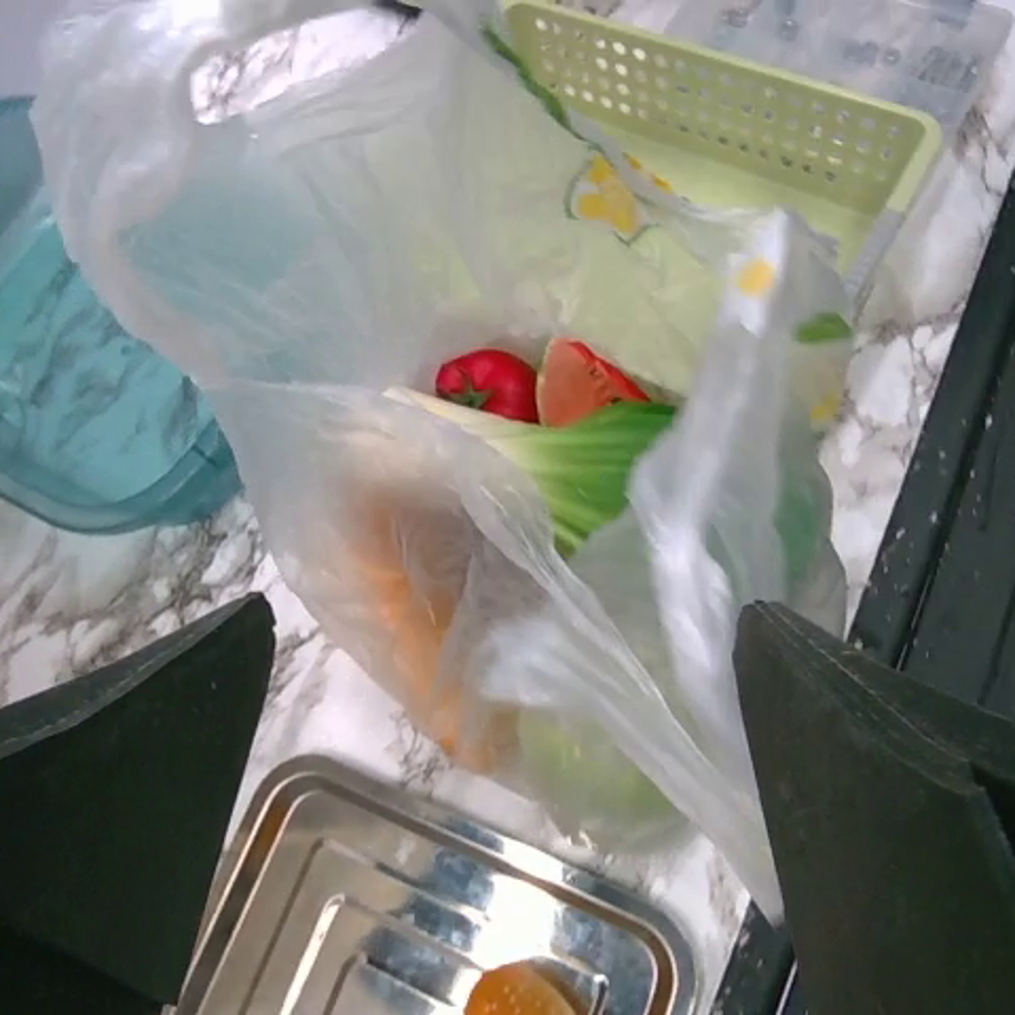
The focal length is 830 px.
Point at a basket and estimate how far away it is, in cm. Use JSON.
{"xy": [749, 106], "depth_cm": 50.3}
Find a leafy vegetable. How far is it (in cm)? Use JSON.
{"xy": [591, 466], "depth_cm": 38.4}
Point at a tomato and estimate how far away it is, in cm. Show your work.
Pixel: (489, 383)
Opposite edges: (442, 364), (537, 394)
Apparent size = sqrt((537 - 442)^2 + (394 - 364)^2) = 100 px
Physical size: about 5.3 cm
Depth = focal length * physical size / apparent size = 830 * 5.3 / 100 = 44.0 cm
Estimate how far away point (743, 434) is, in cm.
21.7
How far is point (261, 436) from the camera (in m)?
0.320
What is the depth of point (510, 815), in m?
0.448
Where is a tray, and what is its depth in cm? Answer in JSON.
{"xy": [432, 910], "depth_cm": 43.9}
